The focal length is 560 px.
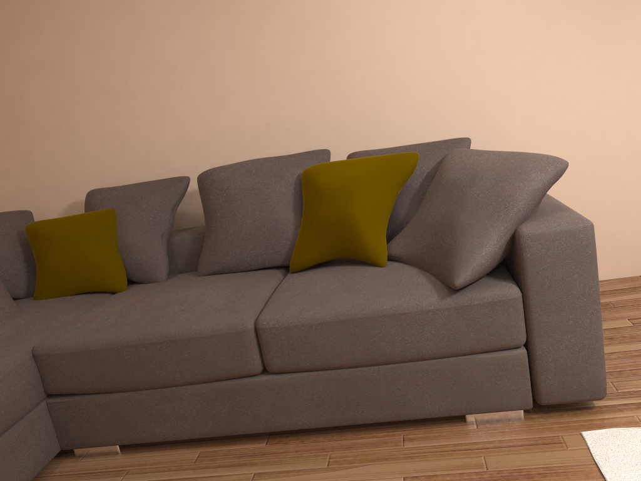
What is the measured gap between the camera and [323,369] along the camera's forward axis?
7.23 ft

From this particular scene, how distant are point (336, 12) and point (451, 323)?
2.05 metres

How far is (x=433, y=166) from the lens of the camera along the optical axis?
2.66 m

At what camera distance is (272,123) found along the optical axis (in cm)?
344

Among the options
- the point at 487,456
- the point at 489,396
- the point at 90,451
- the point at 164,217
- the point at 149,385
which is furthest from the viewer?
the point at 164,217

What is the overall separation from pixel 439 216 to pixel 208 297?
108cm

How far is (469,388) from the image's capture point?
6.97 feet

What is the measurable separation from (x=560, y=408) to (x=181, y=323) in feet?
5.09

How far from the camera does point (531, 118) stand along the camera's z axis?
3225mm

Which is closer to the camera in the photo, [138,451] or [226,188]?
[138,451]

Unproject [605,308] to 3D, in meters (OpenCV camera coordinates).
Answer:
(1.54, 0.37, 2.99)

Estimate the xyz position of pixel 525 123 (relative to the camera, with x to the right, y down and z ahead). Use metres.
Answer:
(1.20, -0.68, 3.24)

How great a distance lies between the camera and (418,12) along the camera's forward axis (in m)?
3.17

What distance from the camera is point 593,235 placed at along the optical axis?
194 cm

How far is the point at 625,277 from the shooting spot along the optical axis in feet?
11.1

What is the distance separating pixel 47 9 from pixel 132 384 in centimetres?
251

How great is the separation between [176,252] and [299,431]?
137 centimetres

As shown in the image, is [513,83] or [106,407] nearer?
[106,407]

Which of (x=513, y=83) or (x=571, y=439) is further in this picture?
(x=513, y=83)

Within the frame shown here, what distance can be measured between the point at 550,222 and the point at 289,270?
139cm

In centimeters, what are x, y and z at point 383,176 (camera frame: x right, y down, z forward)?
(29, -29, 252)

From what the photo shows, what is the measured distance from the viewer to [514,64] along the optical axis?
3169 millimetres

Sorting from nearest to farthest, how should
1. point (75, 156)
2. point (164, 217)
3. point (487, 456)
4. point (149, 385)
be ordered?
point (487, 456) → point (149, 385) → point (164, 217) → point (75, 156)
